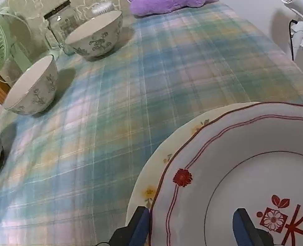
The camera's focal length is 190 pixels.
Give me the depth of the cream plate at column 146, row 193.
around 0.127 m
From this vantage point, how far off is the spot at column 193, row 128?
around 0.142 m
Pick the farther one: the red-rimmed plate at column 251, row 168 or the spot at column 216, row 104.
the spot at column 216, row 104
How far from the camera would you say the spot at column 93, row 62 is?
around 0.370 m
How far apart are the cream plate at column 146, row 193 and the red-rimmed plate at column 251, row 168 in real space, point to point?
around 0.078 m
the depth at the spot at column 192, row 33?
around 0.332 m
